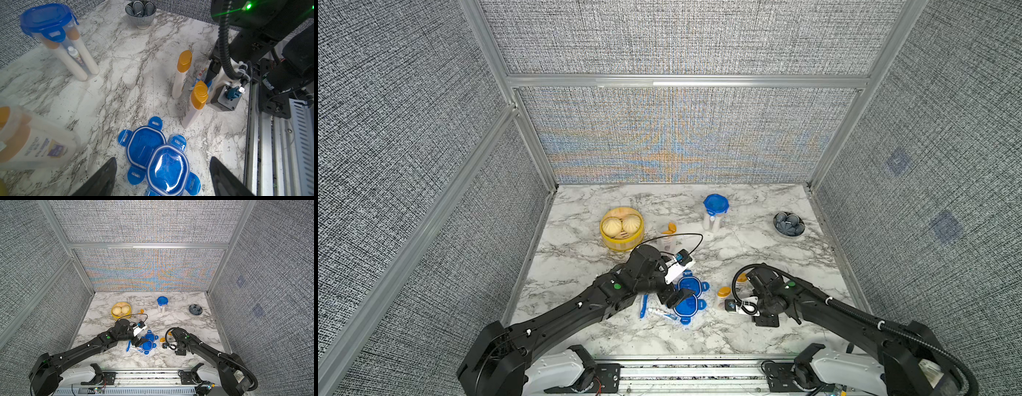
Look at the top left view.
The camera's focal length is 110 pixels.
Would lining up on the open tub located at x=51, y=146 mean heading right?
no
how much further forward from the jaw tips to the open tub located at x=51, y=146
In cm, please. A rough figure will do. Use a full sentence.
Moving straight along its axis, the tool tip reaches the level of the open tub located at x=51, y=146 after 6cm.
